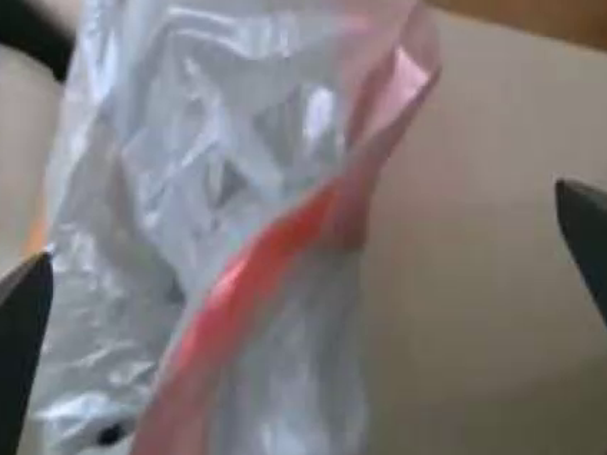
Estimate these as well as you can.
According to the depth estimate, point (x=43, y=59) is 31.7 in from the camera.
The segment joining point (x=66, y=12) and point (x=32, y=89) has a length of 3.6 in.
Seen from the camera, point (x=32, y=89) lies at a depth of 30.3 in.
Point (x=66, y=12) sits 31.9 in from the camera.
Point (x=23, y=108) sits 29.5 in from the camera.
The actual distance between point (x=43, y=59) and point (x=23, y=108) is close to 3.0 in.
